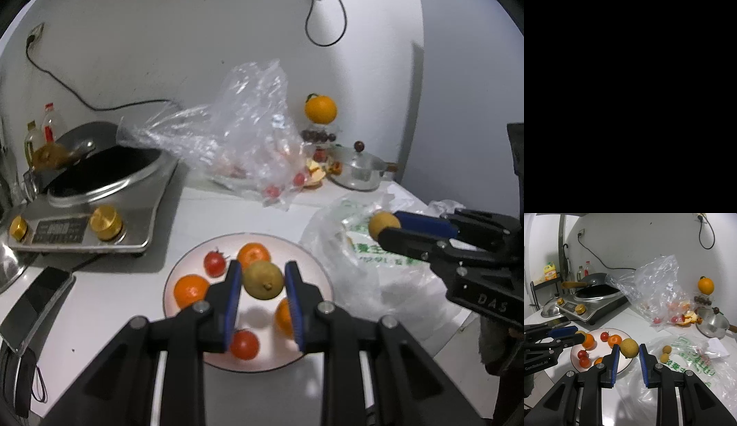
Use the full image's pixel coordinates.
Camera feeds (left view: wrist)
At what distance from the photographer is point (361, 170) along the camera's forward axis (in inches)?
17.44

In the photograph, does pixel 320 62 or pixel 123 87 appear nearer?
pixel 123 87

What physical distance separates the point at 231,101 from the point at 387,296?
1.199ft

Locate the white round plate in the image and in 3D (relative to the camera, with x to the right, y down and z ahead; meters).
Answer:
(318, 268), at (0.066, 0.064, 0.233)

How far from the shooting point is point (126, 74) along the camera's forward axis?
1.403 ft

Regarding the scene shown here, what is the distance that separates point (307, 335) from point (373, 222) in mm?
110

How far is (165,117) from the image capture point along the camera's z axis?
1.385 ft

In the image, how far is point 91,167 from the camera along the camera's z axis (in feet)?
0.929

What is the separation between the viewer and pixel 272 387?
14.3 centimetres

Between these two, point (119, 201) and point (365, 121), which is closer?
point (119, 201)

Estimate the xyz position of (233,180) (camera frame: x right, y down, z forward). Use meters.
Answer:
(-0.056, -0.065, 0.412)

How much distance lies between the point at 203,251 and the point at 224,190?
0.700 feet

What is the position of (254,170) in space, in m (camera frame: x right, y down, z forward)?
(-0.013, -0.080, 0.390)

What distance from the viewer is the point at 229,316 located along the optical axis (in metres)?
0.076

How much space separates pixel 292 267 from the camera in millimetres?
114

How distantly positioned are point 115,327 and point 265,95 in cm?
43.1

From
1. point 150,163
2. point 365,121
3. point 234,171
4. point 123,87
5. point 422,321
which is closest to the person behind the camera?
point 422,321

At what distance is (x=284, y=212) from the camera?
0.385m
